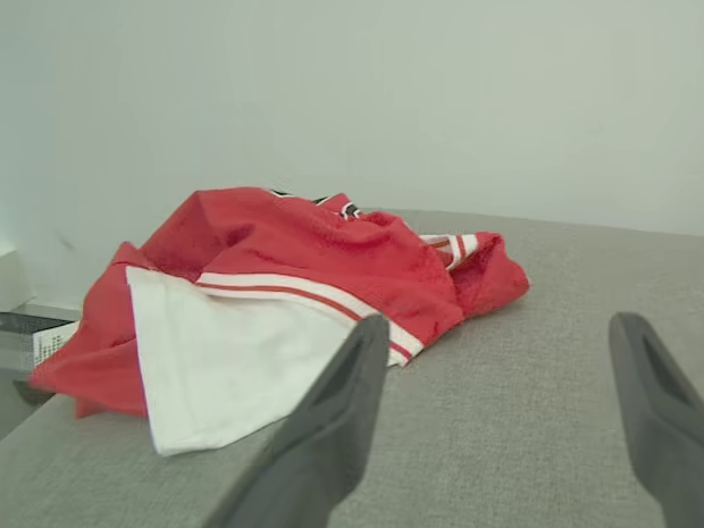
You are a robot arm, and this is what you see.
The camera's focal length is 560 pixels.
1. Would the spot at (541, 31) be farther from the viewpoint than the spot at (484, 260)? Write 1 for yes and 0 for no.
1
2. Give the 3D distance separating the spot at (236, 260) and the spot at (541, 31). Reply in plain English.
Just about 39.9 cm.
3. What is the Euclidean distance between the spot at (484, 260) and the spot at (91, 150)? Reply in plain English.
Around 66.9 cm, point to point.
